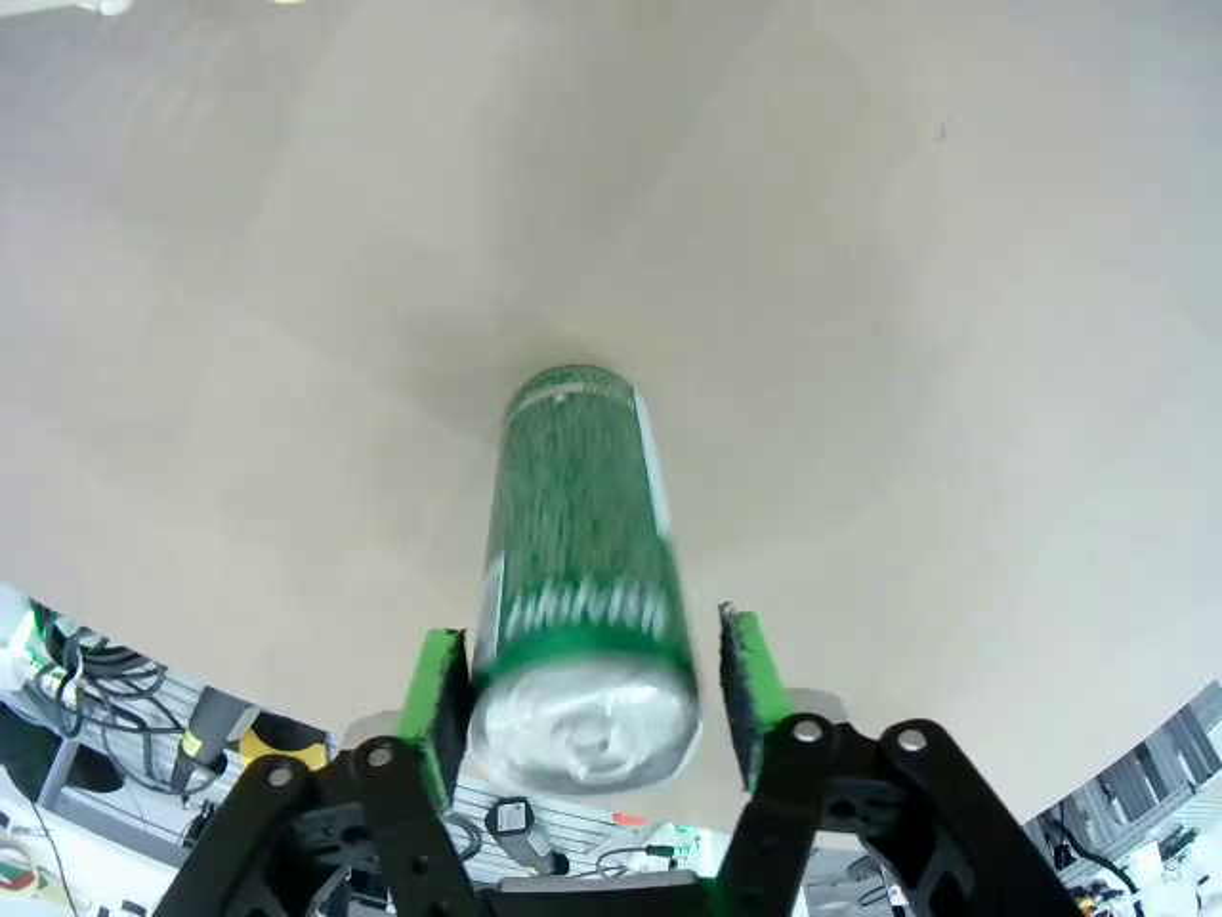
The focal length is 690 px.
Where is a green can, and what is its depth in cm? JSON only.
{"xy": [587, 702], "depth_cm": 13.1}
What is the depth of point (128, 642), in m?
0.310
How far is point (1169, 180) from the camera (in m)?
0.192
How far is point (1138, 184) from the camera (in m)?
0.194
